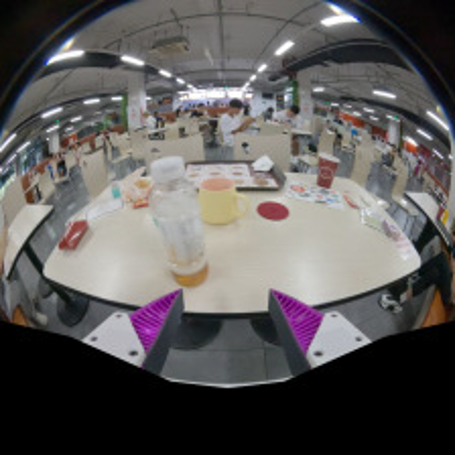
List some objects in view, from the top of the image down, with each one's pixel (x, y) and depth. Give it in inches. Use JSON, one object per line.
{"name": "beige chair", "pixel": [267, 128], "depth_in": 69.2}
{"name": "beige chair", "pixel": [171, 133], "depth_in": 119.9}
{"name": "beige chair", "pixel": [326, 143], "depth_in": 67.6}
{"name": "beige chair", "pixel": [277, 147], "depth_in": 36.6}
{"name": "beige chair", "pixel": [191, 149], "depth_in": 35.3}
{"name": "beige chair", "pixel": [118, 161], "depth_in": 92.1}
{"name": "crumpled white napkin", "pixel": [263, 163], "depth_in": 28.0}
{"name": "red paper cup", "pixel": [328, 165], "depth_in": 21.7}
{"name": "beige chair", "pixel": [94, 171], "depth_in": 41.9}
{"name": "brown serving tray", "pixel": [275, 171], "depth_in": 25.9}
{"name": "yellow mug", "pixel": [218, 198], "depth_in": 15.1}
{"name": "clear plastic bottle", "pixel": [173, 198], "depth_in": 7.7}
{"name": "red packet", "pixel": [139, 204], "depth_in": 20.0}
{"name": "red round coaster", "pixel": [277, 212], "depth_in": 18.4}

